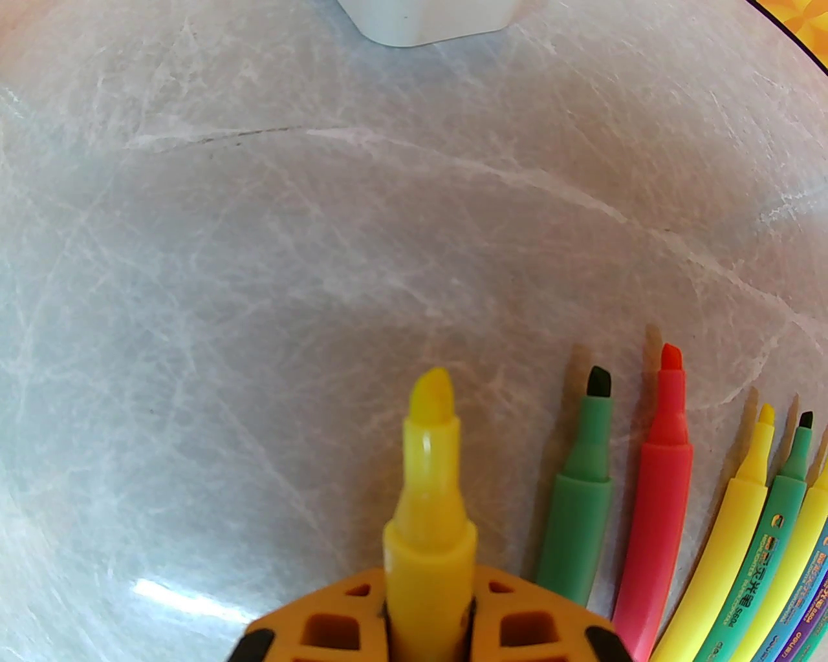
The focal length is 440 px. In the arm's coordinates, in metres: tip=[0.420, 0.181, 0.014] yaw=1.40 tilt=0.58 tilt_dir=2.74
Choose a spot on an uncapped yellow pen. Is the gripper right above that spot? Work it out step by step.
Uncapped yellow pen: at (427, 492)
Where the gripper would land: (427, 571)
Offset right in the image ≈ -0.005 m
Offset up in the image ≈ 0.027 m
Image right, in the arm's axes = (cos(yaw), sin(yaw)) = (cos(1.40), sin(1.40)) = (0.170, 0.985)
Image up, in the arm's axes = (-sin(yaw), cos(yaw)) = (-0.985, 0.170)
Move = offset right * image right + offset up * image up = -0.005 * (0.170, 0.985) + 0.027 * (-0.985, 0.170) = (-0.027, 0.000) m
Target = tip + move = (0.420, 0.181) + (-0.027, 0.000) = (0.393, 0.181) m
Length of the move = sqrt((-0.027)^2 + 0.000^2) = 0.027 m
Lined up (within 0.02 m)? 0.027 >= 0.02, so no
